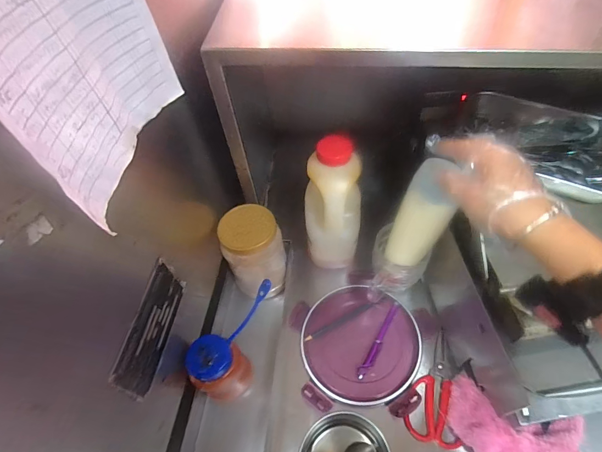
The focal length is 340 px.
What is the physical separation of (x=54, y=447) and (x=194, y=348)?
0.201 metres

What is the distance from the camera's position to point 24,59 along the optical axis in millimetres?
208

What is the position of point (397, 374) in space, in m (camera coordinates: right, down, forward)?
(0.162, 0.245, 0.548)

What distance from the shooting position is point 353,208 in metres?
0.578

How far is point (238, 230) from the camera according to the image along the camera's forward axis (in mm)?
546

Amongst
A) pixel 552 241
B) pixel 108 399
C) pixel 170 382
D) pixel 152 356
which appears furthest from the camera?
pixel 170 382

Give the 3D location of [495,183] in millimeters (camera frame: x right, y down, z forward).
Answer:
(191, -41, 313)

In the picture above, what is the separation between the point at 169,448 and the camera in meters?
0.456

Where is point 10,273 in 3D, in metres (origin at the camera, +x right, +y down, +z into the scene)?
(-0.179, 0.029, 0.231)

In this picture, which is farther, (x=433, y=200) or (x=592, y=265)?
(x=433, y=200)

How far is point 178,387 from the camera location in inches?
18.38

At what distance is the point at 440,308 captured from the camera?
1.934 feet

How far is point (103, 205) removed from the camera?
0.258 metres

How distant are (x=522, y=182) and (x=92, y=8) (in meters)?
0.390

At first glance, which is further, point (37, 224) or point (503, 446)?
point (503, 446)

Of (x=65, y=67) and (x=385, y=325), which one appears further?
(x=385, y=325)

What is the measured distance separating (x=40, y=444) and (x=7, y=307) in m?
0.105

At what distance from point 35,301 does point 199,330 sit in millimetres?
294

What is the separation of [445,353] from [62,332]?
538 mm

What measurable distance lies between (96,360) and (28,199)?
0.150m

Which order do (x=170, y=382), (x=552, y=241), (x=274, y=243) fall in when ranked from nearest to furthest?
1. (x=552, y=241)
2. (x=170, y=382)
3. (x=274, y=243)

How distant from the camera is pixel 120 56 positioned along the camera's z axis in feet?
0.969

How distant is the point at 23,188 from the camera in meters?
0.236
